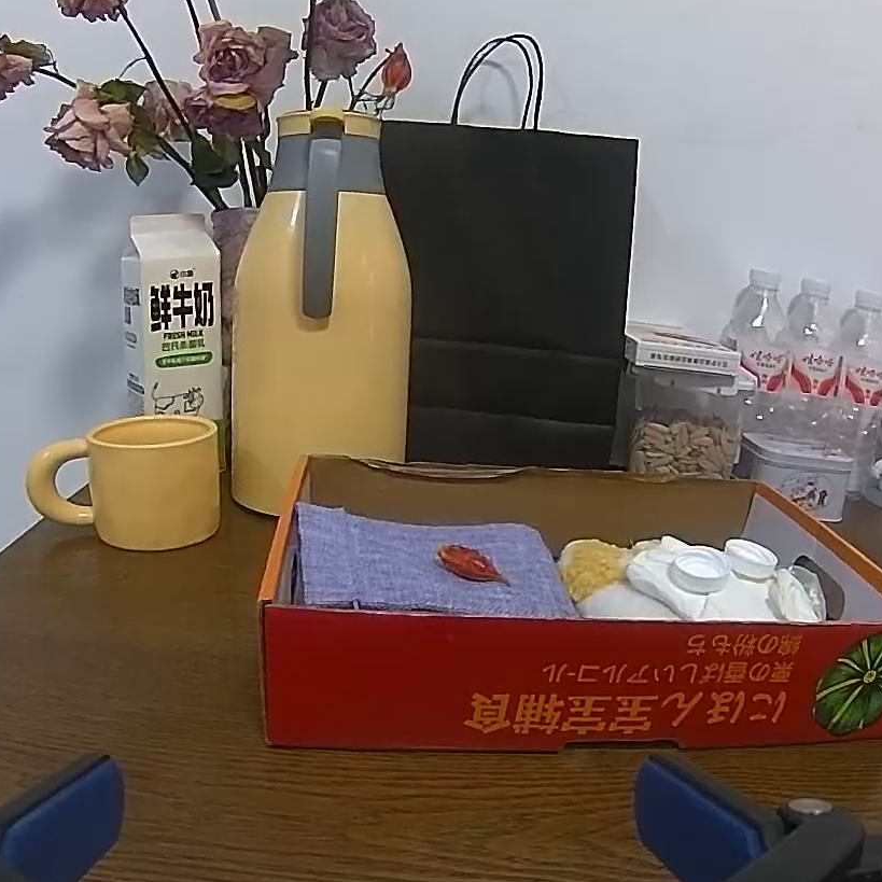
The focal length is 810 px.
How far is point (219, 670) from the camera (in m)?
0.408
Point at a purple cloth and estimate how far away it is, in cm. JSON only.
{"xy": [359, 563], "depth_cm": 38.7}
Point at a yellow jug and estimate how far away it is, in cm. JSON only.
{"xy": [322, 276], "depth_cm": 51.8}
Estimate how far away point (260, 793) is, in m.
0.320
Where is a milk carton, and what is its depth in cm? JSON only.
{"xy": [172, 316], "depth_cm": 64.5}
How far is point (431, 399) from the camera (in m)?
0.714
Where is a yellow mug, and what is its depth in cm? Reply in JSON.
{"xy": [155, 466], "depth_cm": 52.5}
